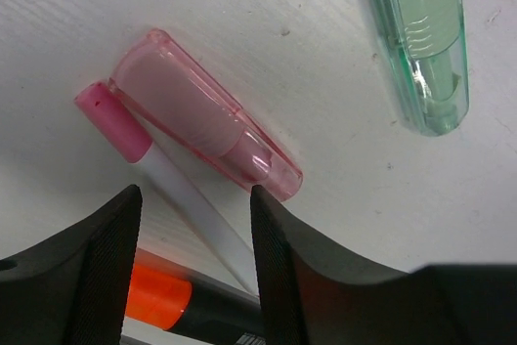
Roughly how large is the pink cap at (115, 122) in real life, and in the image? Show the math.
Actual size ≈ 3.0 cm
Opposite edges: (85, 89), (144, 154)
Size in the image = √((144 - 85)² + (154 - 89)²) = 88 px
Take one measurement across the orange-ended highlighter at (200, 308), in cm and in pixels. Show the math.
Actual size ≈ 2.4 cm
Opposite edges: (192, 337), (207, 285)
Size in the image = √((207 - 192)² + (337 - 285)²) = 54 px
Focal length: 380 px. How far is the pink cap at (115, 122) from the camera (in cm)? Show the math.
Depth = focal length × actual size / size in the image = 380 × 3.0 / 88 = 13.0 cm
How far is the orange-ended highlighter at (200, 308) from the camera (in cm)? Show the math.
Depth = focal length × actual size / size in the image = 380 × 2.4 / 54 = 16.9 cm
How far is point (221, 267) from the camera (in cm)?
17.6
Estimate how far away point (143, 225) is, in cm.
16.1
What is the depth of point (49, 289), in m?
0.07
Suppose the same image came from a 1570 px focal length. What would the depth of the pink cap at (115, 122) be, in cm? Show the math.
Depth = focal length × actual size / size in the image = 1570 × 3.0 / 88 = 53.5 cm
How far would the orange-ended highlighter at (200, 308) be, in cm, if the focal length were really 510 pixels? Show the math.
Depth = focal length × actual size / size in the image = 510 × 2.4 / 54 = 22.7 cm
